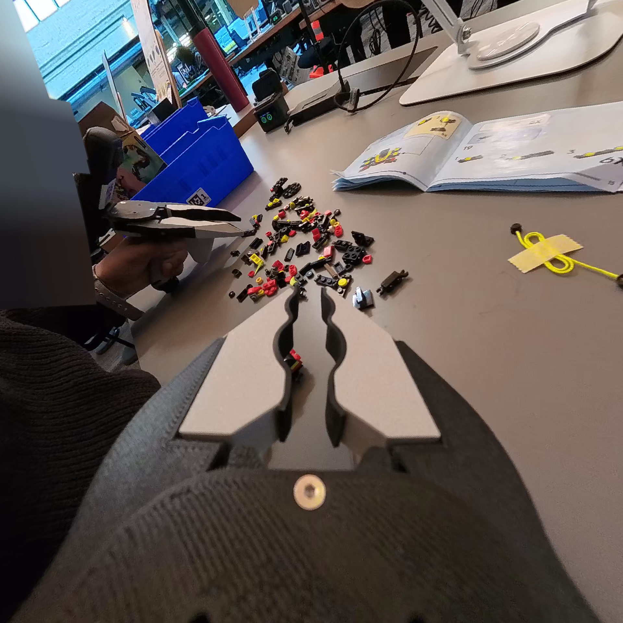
Is pixel x=280, y=201 further away from the camera than pixel x=607, y=580? Return a boolean. -> true
Is pixel x=333, y=364 further away from the camera than pixel x=108, y=323? Return a boolean. -> false
Is pixel x=124, y=40 further away from the camera than pixel x=370, y=211? Return a boolean. -> true
